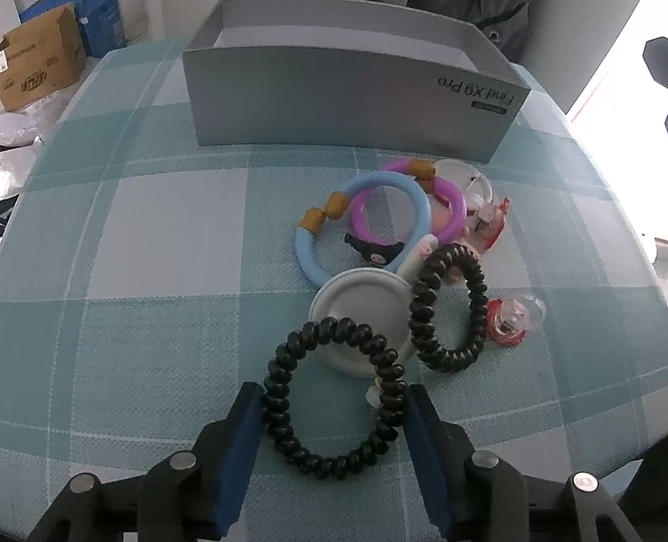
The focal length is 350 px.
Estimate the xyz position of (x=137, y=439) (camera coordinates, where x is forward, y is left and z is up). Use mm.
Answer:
(108, 75, -62)

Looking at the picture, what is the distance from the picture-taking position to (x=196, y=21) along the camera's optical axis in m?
1.158

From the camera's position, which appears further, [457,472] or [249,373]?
[249,373]

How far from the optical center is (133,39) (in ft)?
3.477

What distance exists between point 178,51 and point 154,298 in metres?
0.243

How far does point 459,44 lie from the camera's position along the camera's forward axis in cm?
21.7

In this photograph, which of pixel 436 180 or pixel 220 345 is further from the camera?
pixel 436 180

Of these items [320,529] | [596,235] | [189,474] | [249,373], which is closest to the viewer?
[189,474]

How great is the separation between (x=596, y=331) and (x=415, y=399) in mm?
135

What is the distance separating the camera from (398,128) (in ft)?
0.611

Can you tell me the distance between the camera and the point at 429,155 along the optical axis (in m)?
0.204

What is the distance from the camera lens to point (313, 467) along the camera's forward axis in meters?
0.106

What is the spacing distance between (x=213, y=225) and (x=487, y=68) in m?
0.201

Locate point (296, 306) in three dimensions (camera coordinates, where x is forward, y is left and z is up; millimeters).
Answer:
(144, 16, -15)

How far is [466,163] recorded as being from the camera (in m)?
0.199

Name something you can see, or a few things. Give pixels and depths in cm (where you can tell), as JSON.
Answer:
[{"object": "purple ring", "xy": [453, 203]}, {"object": "black spiral hair tie", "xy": [332, 330]}, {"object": "open grey box", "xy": [350, 100], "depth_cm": 16.9}, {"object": "teal checked cloth", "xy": [131, 260], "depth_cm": 14.4}, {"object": "white round lid", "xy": [360, 312], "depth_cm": 12.7}, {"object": "blue ring", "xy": [309, 255]}]

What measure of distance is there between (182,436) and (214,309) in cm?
5.3

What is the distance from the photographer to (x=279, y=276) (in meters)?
0.150
